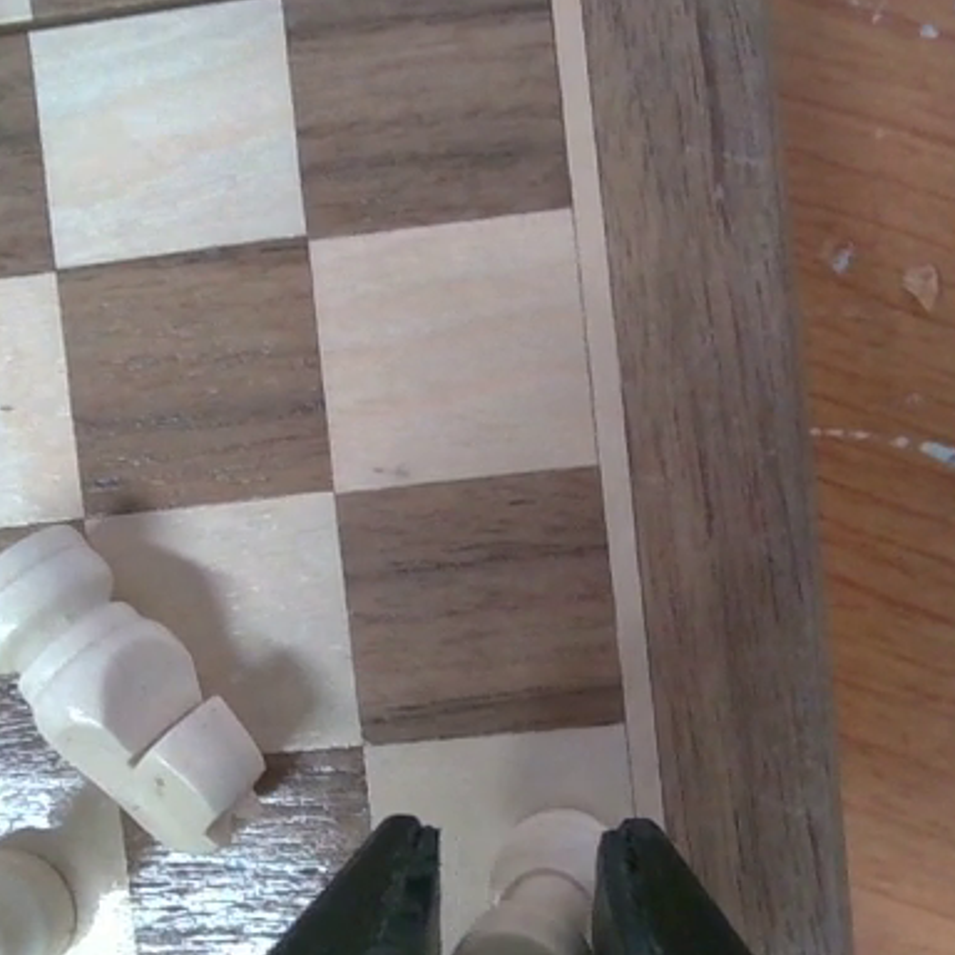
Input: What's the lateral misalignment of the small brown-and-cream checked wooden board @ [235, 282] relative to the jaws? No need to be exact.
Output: 3 centimeters to the left
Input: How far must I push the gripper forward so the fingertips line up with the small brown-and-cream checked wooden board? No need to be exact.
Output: 4 centimeters
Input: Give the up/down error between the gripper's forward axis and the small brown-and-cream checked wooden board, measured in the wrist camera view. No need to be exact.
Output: 5 centimeters up
